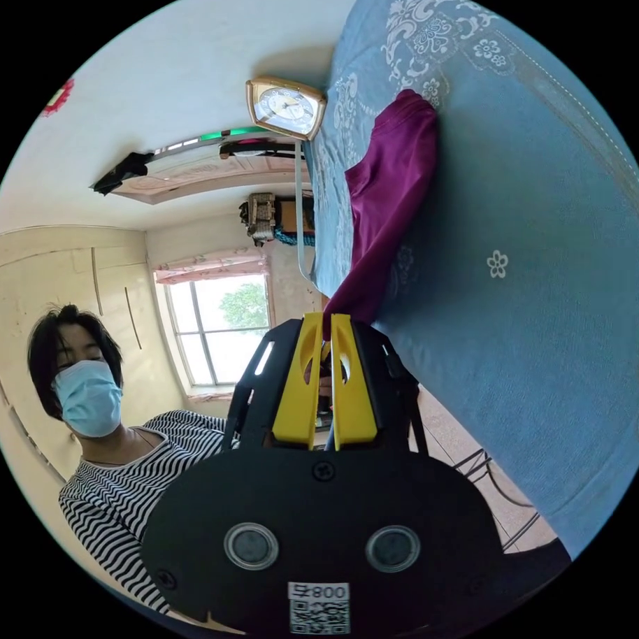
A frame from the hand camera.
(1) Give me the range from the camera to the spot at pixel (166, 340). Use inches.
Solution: roughly 167.7 in
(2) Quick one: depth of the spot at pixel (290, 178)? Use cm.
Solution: roughly 248.3 cm
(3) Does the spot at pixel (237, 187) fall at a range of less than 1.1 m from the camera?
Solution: no
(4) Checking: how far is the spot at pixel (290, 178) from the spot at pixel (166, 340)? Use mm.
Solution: roughly 4787 mm
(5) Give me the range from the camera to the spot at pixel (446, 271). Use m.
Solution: roughly 0.269 m
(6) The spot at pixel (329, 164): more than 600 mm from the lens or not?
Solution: yes
